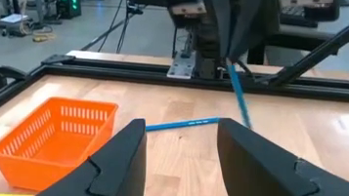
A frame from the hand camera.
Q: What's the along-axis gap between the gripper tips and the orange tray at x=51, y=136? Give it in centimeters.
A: Close to 32.0 centimeters.
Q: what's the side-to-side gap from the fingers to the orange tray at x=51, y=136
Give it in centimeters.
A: It's 16.9 centimeters to the left.
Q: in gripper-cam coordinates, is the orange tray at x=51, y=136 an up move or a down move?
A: In the picture, down.
